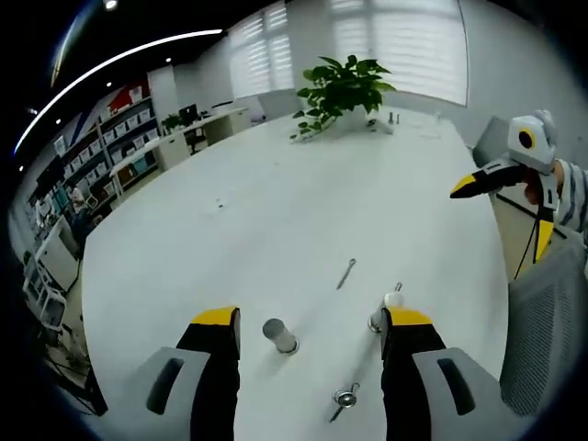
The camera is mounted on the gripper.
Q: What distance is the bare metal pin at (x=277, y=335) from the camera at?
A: About 0.140m
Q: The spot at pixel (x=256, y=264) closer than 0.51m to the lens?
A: Yes
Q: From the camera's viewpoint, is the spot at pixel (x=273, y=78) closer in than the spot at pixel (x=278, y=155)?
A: No
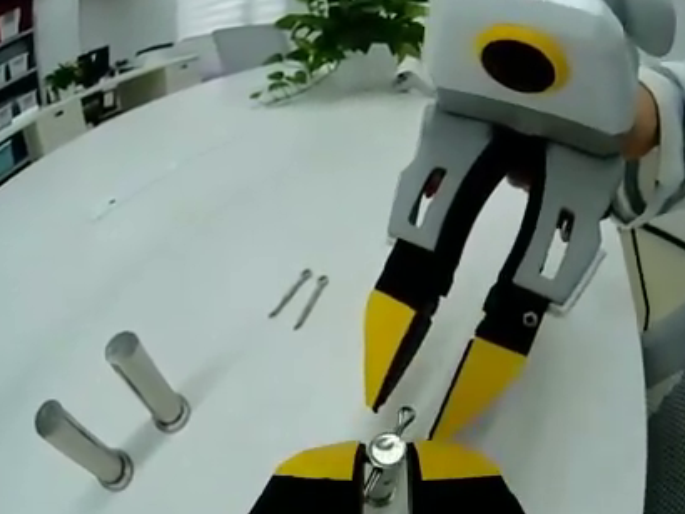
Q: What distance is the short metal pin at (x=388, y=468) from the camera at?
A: About 0.107m
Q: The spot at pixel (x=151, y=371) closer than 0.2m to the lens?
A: Yes
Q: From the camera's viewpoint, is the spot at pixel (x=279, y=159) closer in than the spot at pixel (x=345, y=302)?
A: No
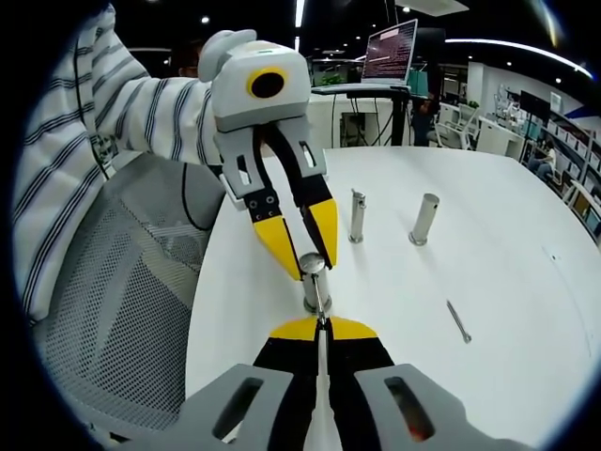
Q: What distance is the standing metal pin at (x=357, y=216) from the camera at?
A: About 0.215m
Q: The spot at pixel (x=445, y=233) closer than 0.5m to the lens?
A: Yes
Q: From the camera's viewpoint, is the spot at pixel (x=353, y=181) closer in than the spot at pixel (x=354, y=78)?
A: Yes
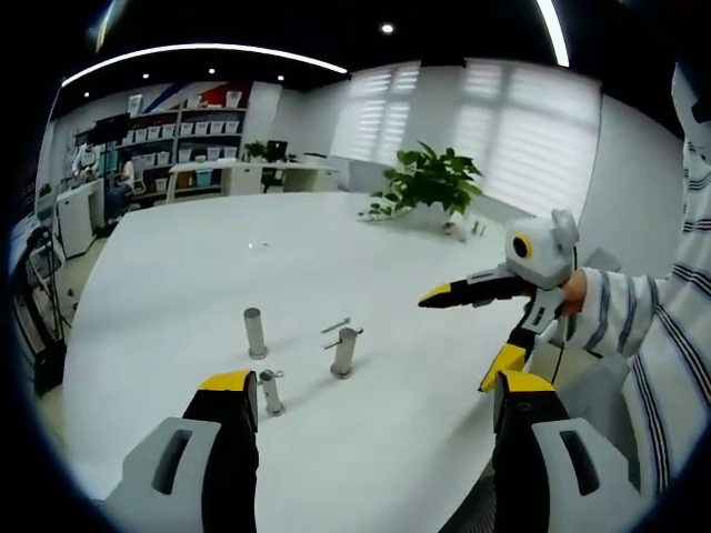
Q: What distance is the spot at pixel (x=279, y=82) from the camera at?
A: About 3.706m
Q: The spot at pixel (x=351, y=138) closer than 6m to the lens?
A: Yes
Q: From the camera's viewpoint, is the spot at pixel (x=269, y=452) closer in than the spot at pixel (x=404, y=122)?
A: Yes
